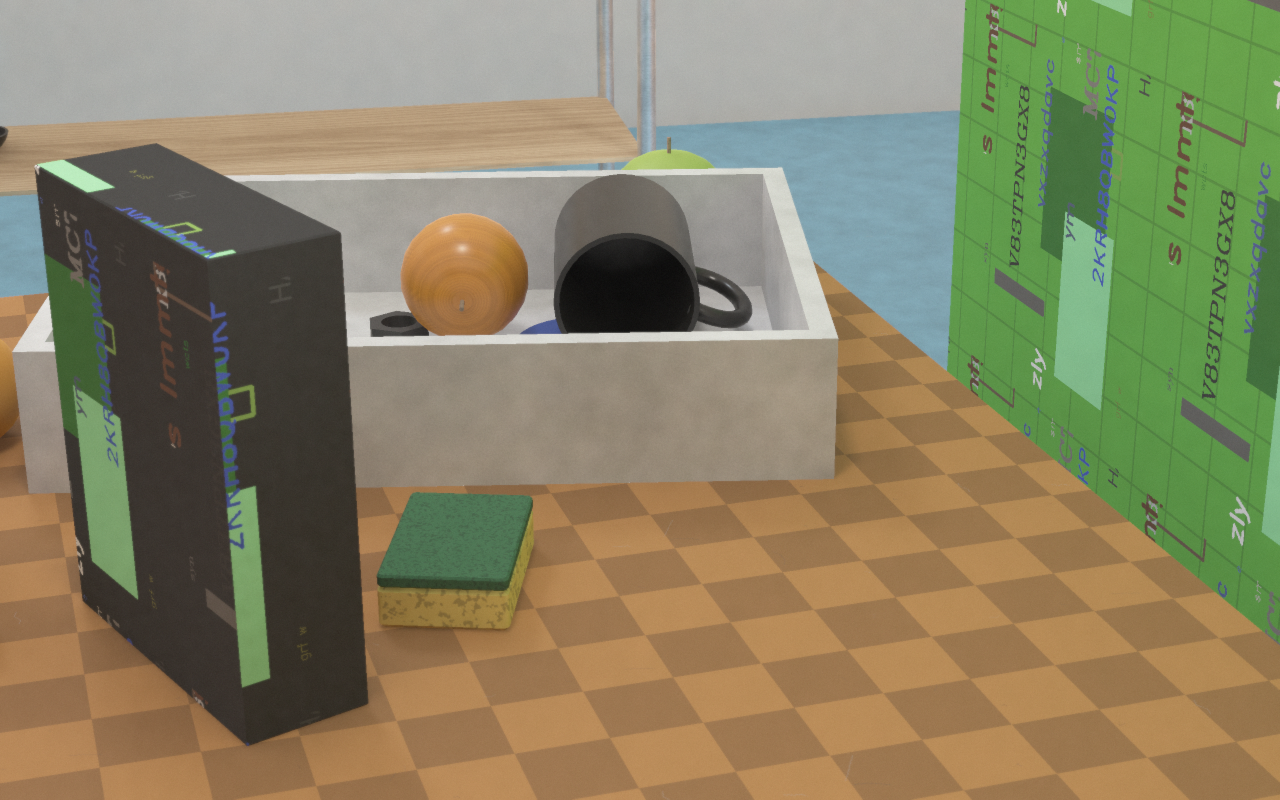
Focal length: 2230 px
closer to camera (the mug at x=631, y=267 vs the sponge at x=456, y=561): the sponge
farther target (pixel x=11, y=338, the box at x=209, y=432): pixel x=11, y=338
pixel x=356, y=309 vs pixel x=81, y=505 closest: pixel x=81, y=505
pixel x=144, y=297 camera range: 86 centimetres
